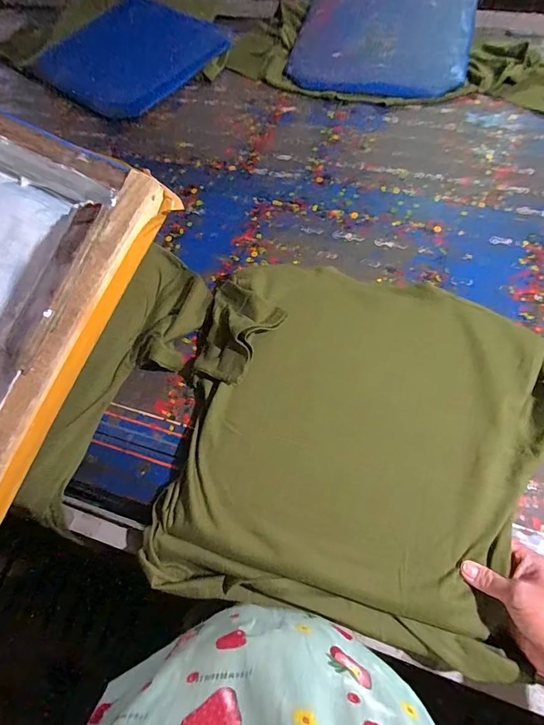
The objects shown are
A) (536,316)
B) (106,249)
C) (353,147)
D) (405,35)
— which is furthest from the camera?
(405,35)

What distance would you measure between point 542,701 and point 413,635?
0.157 metres

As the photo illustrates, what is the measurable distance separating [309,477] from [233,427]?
0.416 ft

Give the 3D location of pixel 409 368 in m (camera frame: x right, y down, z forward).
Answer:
(0.198, 0.009, 0.557)

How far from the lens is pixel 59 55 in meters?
1.052

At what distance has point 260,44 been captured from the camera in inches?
37.86

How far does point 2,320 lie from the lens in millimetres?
381

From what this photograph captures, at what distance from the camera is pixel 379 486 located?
496 millimetres

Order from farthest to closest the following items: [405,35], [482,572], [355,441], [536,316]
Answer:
1. [405,35]
2. [536,316]
3. [355,441]
4. [482,572]

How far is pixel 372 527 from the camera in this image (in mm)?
473

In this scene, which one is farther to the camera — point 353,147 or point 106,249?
point 353,147

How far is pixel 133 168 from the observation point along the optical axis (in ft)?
1.119

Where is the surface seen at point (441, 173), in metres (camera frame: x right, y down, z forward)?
(0.323, -0.358, 0.744)

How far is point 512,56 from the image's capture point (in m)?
0.828

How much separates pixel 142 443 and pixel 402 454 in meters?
0.375

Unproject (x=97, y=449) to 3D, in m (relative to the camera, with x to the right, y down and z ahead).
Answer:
(-0.260, 0.130, 0.583)

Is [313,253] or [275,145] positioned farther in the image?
[275,145]

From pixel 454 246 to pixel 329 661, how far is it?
62.8cm

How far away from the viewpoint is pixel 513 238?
66.2 cm

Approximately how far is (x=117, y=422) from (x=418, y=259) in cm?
55.8

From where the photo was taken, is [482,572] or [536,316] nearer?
[482,572]

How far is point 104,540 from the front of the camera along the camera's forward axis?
54.2cm

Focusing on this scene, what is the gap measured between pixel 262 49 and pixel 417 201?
587 mm
